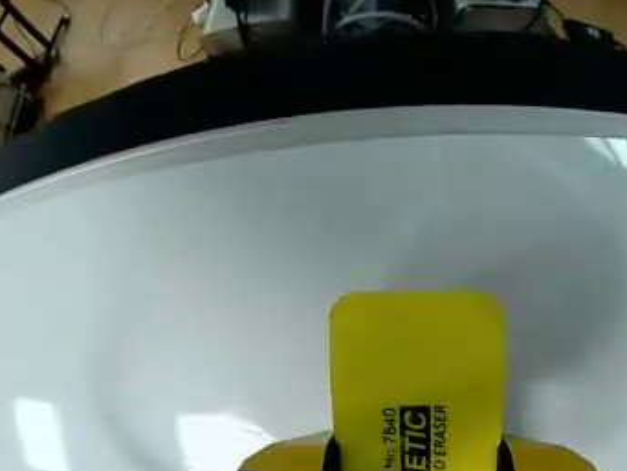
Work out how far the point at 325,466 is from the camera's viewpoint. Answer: 81 millimeters
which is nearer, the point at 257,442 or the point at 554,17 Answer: the point at 257,442
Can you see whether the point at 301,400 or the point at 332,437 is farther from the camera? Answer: the point at 301,400
